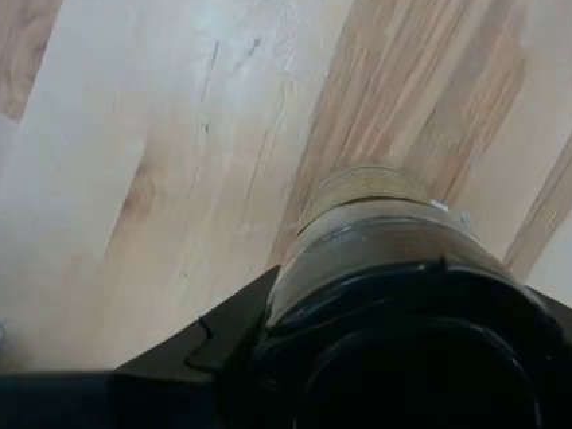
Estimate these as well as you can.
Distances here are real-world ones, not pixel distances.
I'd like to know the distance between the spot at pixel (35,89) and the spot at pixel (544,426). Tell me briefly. I get 17.7cm.
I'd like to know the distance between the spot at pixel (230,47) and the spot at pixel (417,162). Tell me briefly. I get 7.5cm.
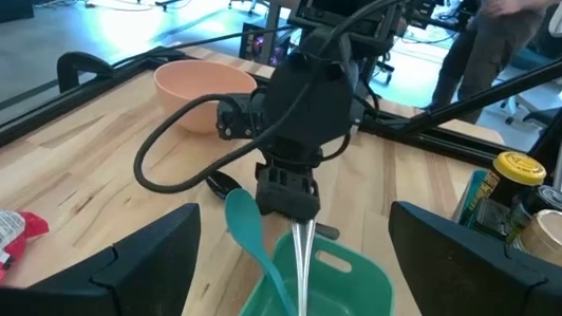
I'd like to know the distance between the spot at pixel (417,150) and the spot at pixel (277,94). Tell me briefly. I get 43.8cm.
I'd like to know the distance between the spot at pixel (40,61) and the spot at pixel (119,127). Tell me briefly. I get 262.1cm.
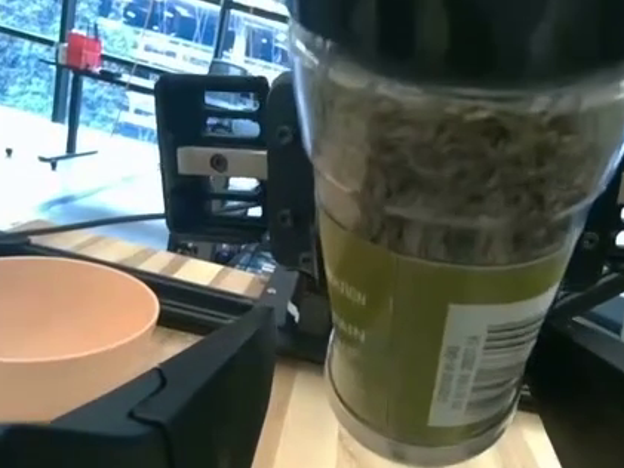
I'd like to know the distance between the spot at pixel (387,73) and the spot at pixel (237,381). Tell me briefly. I get 5.5cm.
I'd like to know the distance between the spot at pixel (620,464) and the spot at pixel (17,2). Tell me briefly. I get 521.3cm.
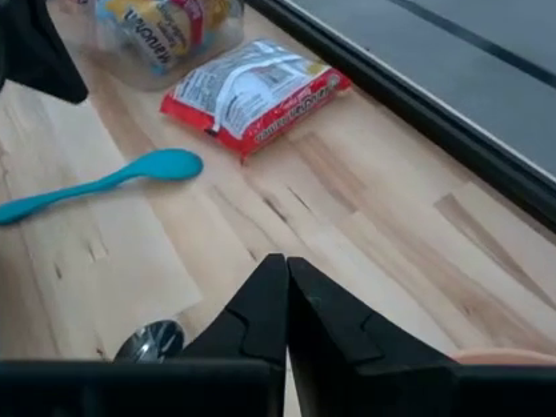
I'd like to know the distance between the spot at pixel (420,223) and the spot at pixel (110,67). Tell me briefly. I get 34.8cm.
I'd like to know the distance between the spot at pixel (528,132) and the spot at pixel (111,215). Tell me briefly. I get 167.8cm.
